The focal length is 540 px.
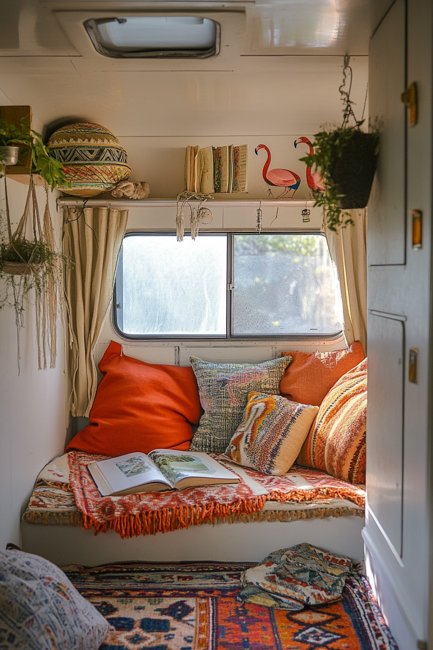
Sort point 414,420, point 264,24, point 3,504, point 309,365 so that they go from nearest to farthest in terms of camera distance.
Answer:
1. point 414,420
2. point 264,24
3. point 3,504
4. point 309,365

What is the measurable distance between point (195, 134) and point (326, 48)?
4.50 ft

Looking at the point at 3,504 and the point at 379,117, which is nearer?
the point at 379,117

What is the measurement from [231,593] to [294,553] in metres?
0.38

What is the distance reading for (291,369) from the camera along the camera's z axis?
362cm

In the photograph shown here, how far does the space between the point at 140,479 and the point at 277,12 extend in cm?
224

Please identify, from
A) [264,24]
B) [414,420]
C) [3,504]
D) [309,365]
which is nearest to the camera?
[414,420]

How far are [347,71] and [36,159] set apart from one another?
1.50 meters

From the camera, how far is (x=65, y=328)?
3629mm

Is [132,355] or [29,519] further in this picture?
[132,355]

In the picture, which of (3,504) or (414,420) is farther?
(3,504)

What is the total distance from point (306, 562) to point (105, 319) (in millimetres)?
2050

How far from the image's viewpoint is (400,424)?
6.16ft

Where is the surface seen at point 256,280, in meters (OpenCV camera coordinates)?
(0.28, -0.31, 3.75)

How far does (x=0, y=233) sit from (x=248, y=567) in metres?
2.00

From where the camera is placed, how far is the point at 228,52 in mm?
2338

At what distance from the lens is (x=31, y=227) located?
117 inches

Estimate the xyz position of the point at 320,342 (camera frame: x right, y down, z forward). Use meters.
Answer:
(0.73, 0.12, 3.77)

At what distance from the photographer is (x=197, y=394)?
366cm

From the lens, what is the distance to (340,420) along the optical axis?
119 inches

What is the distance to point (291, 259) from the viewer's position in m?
3.73

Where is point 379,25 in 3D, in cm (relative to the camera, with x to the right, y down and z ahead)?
(63, -115, 207)

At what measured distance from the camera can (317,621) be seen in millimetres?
2225
